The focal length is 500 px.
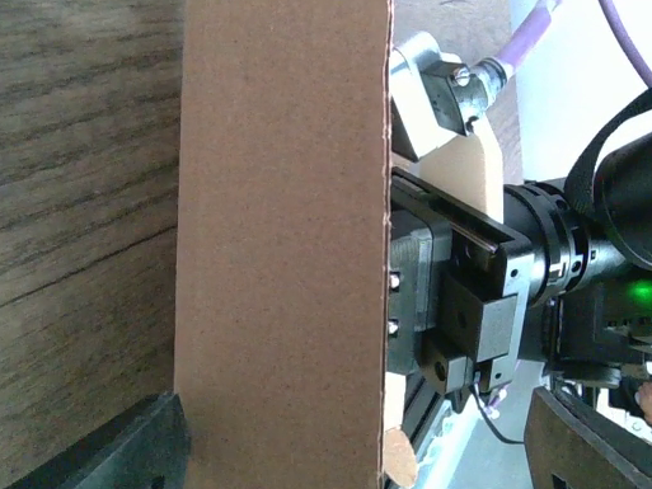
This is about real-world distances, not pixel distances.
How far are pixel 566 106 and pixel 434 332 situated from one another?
1.885ft

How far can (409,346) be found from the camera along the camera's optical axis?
19.5cm

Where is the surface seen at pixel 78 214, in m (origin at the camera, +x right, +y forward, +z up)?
(-0.078, 0.160, 0.010)

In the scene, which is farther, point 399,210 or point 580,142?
point 580,142

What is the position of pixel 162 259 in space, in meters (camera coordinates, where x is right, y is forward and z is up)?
(-0.060, 0.186, -0.006)

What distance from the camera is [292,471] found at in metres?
0.088

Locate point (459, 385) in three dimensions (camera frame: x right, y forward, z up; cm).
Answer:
(5.2, 19.0, -5.5)

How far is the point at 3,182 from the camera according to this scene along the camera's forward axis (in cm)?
14.2

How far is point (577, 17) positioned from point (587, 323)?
42.0 centimetres

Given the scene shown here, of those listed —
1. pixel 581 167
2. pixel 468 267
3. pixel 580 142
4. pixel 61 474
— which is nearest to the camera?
pixel 61 474

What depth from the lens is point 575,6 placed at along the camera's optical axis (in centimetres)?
59.6

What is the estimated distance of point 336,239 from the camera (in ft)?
0.267

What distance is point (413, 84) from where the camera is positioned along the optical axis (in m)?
0.163

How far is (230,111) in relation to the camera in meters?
0.094

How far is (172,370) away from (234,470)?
0.104m

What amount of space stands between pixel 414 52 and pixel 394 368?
119mm

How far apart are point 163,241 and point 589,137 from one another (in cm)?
63.7

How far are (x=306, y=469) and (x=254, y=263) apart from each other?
3.7 cm

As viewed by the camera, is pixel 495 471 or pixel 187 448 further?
pixel 495 471

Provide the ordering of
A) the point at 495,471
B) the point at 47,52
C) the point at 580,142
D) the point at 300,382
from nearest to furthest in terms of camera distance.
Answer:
1. the point at 300,382
2. the point at 47,52
3. the point at 495,471
4. the point at 580,142

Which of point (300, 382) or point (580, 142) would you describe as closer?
point (300, 382)

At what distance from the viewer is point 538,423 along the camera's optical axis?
3.34 inches

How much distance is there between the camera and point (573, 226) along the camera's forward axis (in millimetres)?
213
